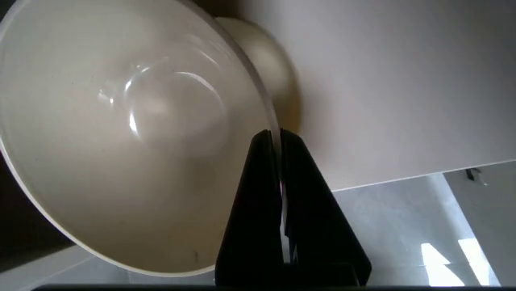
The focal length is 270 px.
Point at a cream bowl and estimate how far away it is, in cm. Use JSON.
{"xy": [261, 52], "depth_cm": 21.5}
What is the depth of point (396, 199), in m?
0.55
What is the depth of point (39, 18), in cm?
12.8
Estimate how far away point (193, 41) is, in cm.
14.6
